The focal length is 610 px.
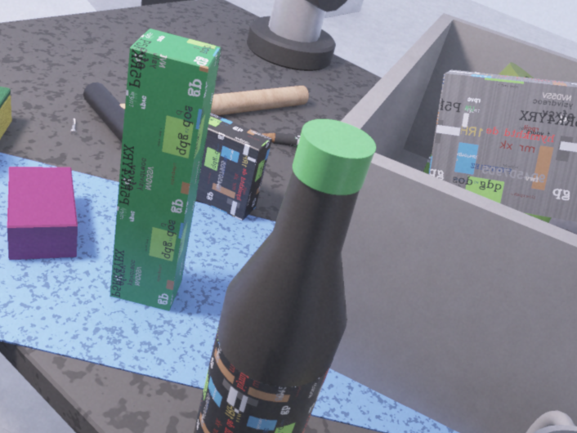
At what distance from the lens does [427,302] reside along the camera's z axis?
1.269ft

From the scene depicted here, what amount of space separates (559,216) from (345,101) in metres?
0.469

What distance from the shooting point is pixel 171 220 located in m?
0.408

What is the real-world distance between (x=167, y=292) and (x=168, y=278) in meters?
0.014

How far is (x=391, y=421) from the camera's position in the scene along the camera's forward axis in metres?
0.422

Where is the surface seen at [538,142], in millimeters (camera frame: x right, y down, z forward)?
(172, -51, 419)

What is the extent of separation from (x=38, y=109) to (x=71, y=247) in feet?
0.816

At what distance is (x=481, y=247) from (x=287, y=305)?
14.7 centimetres

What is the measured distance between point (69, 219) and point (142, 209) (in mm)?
92

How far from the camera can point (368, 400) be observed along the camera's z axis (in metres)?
0.432

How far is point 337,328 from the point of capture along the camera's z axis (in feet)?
0.911

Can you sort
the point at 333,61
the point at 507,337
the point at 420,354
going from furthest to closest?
the point at 333,61 > the point at 420,354 > the point at 507,337

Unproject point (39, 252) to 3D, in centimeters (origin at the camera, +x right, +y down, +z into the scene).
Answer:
(-19.1, 2.8, 46.5)

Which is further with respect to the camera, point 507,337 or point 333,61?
point 333,61

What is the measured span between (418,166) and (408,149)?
3.5cm

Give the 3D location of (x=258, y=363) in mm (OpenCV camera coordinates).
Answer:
(-13, 67, 275)

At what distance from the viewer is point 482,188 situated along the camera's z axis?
44.1cm

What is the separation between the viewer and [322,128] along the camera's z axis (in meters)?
0.243

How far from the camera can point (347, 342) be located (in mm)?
429

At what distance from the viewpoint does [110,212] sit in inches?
21.11

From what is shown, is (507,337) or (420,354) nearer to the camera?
(507,337)

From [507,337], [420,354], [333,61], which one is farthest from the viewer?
[333,61]
